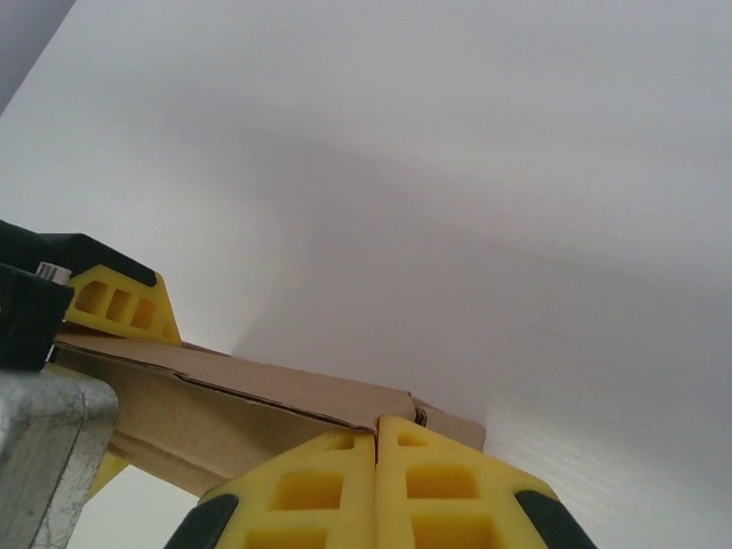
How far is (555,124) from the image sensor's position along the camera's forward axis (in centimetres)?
23.8

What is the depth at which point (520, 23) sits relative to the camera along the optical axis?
0.270m

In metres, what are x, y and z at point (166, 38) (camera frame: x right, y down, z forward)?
(-0.192, -0.224, 0.420)

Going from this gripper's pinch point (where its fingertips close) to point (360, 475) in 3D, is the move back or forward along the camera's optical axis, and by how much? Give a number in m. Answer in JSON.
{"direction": "back", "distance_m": 0.025}

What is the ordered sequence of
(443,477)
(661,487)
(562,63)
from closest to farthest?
(443,477)
(661,487)
(562,63)

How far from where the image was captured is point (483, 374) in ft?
0.678

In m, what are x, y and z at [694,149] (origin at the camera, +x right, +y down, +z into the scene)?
(0.152, -0.058, 0.206)

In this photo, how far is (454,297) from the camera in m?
0.225

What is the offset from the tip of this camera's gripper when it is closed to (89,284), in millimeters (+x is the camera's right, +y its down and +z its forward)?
(-79, -33, 30)

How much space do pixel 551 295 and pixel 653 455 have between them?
7.5 cm

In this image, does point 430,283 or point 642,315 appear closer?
point 642,315

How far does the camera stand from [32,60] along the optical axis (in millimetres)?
537

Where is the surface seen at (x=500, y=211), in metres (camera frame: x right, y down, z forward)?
(0.069, -0.033, 0.232)

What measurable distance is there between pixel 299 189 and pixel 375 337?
0.115 meters

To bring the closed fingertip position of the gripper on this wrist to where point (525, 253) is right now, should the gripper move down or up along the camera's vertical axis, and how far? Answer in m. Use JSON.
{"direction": "up", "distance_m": 0.046}

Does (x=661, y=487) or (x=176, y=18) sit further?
(x=176, y=18)

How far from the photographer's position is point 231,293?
0.280m

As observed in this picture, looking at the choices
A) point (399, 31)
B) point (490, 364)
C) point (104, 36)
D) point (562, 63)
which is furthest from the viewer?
point (104, 36)

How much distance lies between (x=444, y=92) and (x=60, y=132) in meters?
0.384

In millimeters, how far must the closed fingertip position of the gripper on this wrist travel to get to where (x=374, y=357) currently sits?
137

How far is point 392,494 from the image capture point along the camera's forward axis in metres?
0.063

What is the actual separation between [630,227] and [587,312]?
0.046 meters

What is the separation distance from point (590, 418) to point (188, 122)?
348 millimetres

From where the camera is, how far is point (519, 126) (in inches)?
9.65

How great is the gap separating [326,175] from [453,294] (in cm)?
11.7

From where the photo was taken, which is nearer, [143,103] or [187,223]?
[187,223]

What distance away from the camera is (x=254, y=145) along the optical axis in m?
0.320
